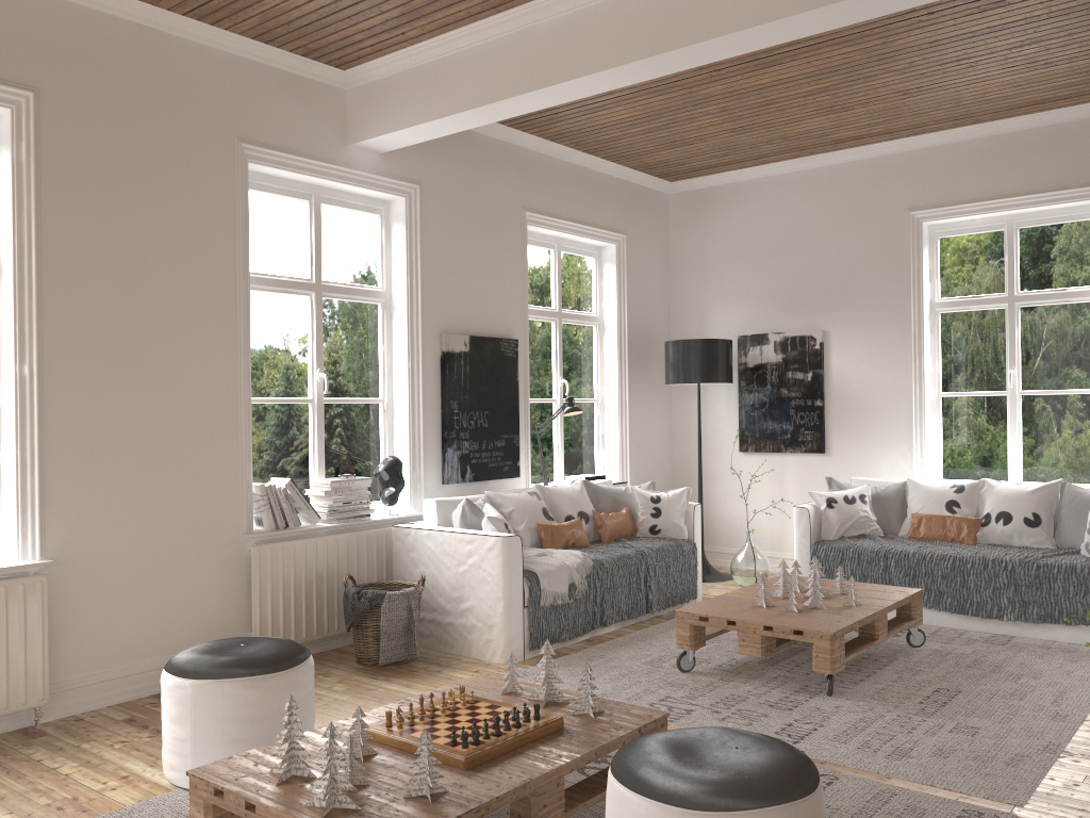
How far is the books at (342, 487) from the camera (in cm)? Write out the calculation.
Opposite edges: (308, 489), (369, 488)
Actual span ≈ 33.5 cm
Apparent span = √((369 − 308)² + (489 − 488)²) = 61 px
Focal length ≈ 940 px
Distance = focal length × actual span ÷ apparent span = 940 × 33.5 ÷ 61 = 516.2 cm
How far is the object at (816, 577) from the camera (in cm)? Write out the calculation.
Opposite edges: (815, 557), (824, 598)
Actual span ≈ 21.2 cm
Apparent span = √((824 − 815)² + (598 − 557)²) = 42 px
Distance = focal length × actual span ÷ apparent span = 940 × 21.2 ÷ 42 = 474.5 cm
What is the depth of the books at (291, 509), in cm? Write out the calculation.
Opposite edges: (282, 486), (298, 526)
Actual span ≈ 22.3 cm
Apparent span = √((298 − 282)² + (526 − 486)²) = 43 px
Distance = focal length × actual span ÷ apparent span = 940 × 22.3 ÷ 43 = 487.5 cm
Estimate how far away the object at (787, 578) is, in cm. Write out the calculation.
Opposite edges: (794, 560), (781, 598)
Actual span ≈ 20.3 cm
Apparent span = √((794 − 781)² + (598 − 560)²) = 40 px
Distance = focal length × actual span ÷ apparent span = 940 × 20.3 ÷ 40 = 477.1 cm
